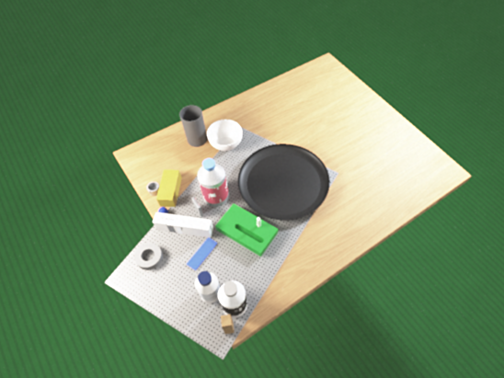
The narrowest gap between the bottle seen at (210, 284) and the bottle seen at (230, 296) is 13 millimetres.
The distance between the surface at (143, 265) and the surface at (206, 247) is 151 millimetres.
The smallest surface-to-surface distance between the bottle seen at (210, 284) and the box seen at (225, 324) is 57 millimetres.
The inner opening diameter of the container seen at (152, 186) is 25 millimetres.
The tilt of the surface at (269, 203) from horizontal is 0°.
